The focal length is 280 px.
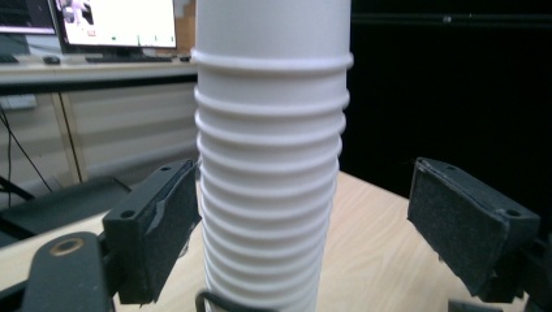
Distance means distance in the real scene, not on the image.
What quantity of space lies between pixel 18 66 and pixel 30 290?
1.539 meters

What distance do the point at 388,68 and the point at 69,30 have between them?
1532mm

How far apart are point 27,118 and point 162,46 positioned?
31.56 inches

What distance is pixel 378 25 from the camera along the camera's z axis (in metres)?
1.070

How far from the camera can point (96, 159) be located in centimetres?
145.0

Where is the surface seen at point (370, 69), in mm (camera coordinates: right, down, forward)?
(376, -348, 1128)

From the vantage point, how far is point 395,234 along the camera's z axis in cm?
45.8

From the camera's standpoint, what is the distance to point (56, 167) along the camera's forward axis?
1.331 meters

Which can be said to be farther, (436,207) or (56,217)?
(56,217)

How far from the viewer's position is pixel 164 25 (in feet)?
5.448

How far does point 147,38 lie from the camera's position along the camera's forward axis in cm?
163.1

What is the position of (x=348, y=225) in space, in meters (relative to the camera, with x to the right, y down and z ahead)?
(0.120, 0.116, 0.472)

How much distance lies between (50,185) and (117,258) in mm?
1640

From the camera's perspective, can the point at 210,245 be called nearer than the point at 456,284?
Yes

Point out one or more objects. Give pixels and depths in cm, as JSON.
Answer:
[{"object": "monitor", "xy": [119, 21], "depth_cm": 151.8}]

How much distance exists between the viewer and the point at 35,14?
4.305 feet

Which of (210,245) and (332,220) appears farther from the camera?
(332,220)

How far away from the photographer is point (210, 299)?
183mm
